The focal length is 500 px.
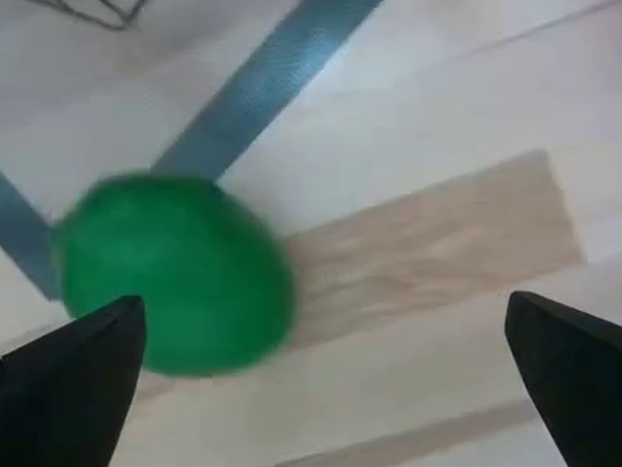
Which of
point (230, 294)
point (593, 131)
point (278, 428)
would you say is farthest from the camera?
point (278, 428)

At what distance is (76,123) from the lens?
21.5cm

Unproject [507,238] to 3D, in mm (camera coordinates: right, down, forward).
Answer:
(75, 2, 197)

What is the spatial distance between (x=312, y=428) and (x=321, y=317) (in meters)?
0.047

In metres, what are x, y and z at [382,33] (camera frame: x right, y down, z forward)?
(0.028, -0.079, 0.199)

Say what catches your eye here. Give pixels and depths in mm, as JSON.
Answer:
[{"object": "green ball", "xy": [176, 275], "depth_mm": 152}]

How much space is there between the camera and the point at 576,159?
0.193m

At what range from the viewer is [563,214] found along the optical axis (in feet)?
0.637

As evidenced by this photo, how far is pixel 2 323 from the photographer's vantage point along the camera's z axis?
22.5cm

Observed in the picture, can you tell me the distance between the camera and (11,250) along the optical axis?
0.222 metres

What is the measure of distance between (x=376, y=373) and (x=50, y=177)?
16.5 cm

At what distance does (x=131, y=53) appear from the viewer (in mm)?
211

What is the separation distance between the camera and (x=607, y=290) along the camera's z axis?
194 mm

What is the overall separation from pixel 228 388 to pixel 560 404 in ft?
0.490

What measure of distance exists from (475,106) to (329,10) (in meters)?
0.069

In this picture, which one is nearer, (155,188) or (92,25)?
(155,188)

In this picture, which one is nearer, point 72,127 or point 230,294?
point 230,294

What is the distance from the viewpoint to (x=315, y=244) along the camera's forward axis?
0.675 ft
